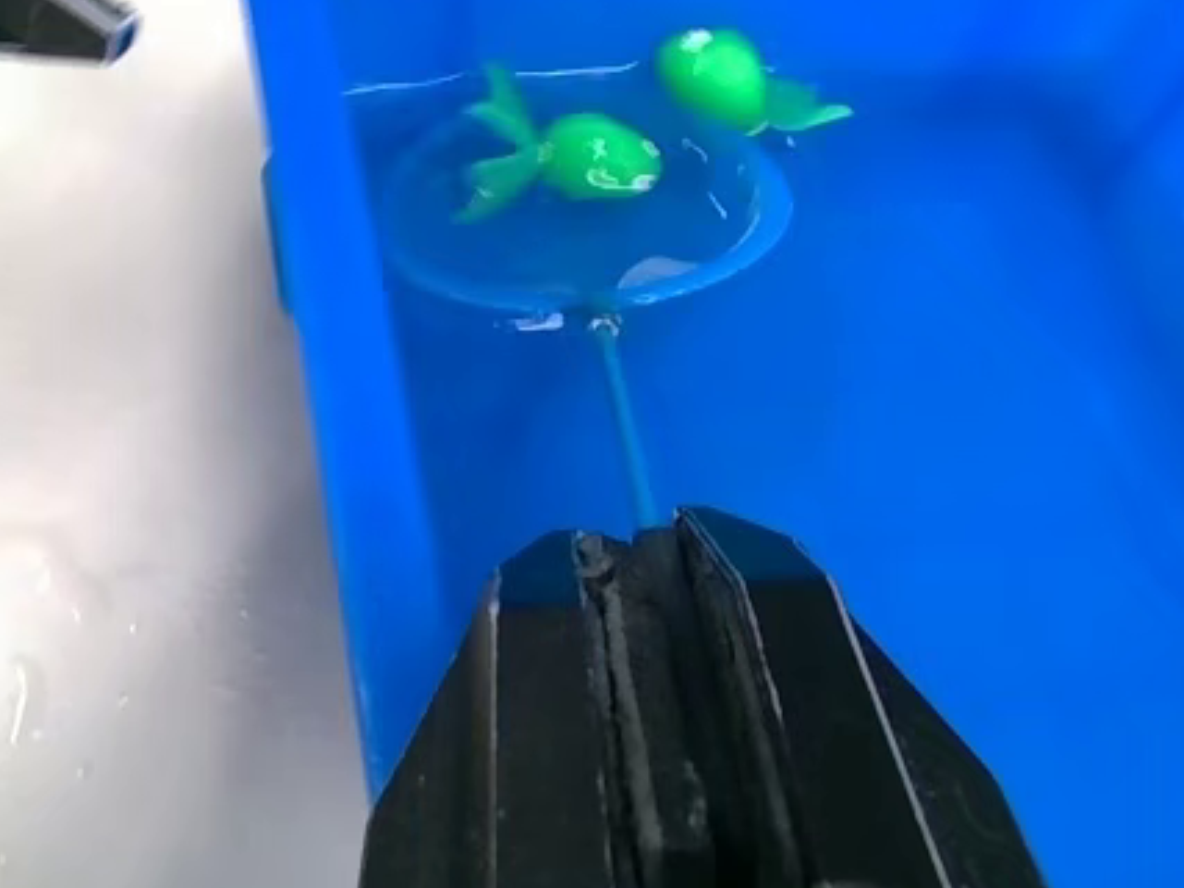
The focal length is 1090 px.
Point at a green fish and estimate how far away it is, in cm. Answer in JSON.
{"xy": [567, 156], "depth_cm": 20.5}
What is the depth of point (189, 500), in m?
0.21
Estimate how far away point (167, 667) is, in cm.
19.4
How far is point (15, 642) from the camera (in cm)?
19.4
